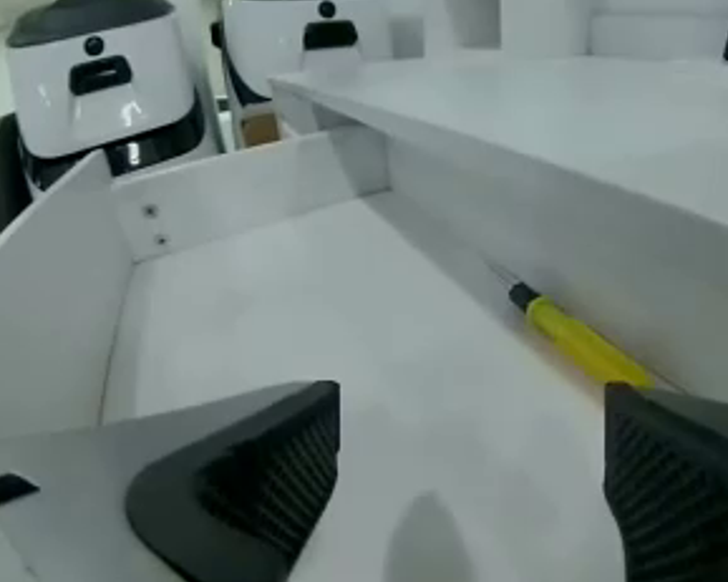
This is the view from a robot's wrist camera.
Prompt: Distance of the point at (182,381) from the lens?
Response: 24.8 centimetres

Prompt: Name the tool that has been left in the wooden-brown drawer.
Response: The drawer is white, not brown; a screwdriver.

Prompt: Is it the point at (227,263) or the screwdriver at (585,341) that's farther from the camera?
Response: the point at (227,263)

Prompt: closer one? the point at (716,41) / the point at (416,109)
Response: the point at (416,109)

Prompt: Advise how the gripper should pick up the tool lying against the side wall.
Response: Grasp it across the middle of its handle, keeping the fingers clear of the side wall and the thin metal tip.

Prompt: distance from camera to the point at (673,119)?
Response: 13.5 centimetres

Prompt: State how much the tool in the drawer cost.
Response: I can't tell its price from the photo.

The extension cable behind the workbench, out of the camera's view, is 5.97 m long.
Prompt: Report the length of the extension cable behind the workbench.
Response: The extension cable is 5.97 m long.

